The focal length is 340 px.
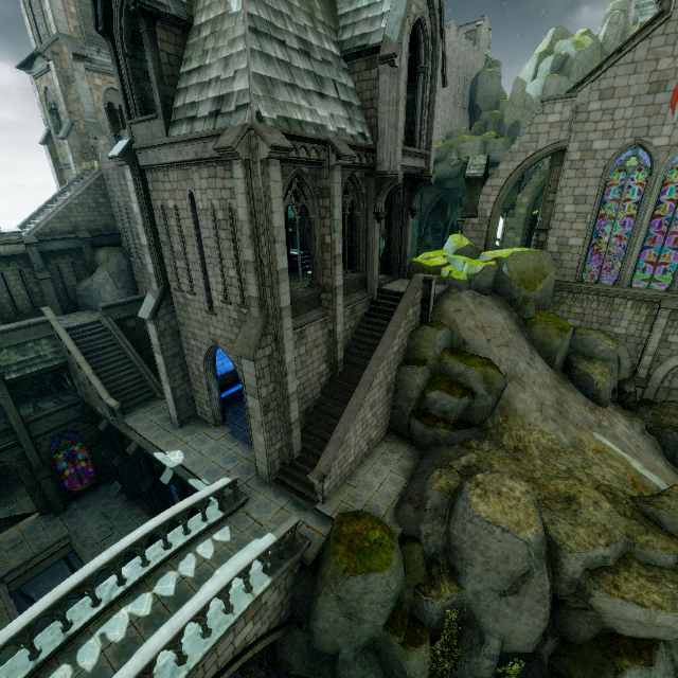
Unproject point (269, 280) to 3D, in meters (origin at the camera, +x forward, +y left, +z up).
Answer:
(11.02, 2.25, 1.91)

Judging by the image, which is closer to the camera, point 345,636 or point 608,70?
point 345,636

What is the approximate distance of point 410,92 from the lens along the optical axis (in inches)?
651

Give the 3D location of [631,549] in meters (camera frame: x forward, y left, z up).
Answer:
(10.34, -8.93, -6.41)

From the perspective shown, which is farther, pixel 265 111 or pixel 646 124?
pixel 646 124

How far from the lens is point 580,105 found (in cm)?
1684

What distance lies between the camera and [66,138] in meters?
24.0

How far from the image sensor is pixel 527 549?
9.61 m

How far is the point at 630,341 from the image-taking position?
18.5 meters

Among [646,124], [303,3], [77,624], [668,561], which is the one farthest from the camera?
[646,124]

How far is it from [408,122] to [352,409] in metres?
14.4

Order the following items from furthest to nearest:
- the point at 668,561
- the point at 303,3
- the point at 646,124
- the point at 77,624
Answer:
the point at 646,124, the point at 303,3, the point at 668,561, the point at 77,624

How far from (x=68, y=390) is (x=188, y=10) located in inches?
862

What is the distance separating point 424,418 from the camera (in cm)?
1526

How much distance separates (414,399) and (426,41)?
620 inches

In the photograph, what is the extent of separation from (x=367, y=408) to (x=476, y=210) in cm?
1453

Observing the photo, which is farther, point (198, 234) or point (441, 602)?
point (198, 234)

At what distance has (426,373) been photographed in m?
15.5

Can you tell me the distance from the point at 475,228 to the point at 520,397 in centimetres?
1137

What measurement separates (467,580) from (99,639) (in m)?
10.4

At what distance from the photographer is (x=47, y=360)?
18.7m

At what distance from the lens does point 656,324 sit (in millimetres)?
17438

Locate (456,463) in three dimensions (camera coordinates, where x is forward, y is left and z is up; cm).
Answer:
(1358, -469, -499)
